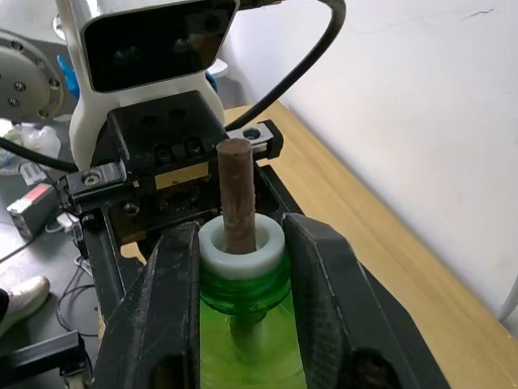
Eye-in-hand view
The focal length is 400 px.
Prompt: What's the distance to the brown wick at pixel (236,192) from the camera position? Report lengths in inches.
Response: about 3 inches

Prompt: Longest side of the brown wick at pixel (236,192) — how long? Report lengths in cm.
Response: about 3 centimetres

